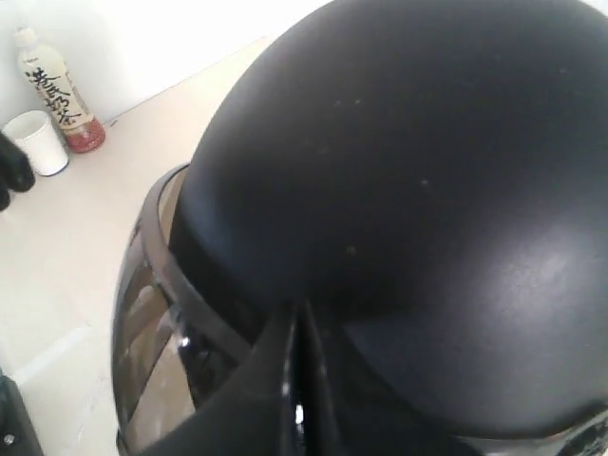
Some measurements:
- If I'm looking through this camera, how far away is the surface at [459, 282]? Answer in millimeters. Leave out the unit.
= 103
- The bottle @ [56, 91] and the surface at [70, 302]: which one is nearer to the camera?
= surface at [70, 302]
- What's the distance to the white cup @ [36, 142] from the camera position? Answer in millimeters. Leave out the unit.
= 739
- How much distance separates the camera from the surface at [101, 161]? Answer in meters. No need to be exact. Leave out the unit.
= 0.81
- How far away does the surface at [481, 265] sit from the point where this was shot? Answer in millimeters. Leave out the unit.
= 102
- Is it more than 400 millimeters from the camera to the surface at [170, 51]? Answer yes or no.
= yes
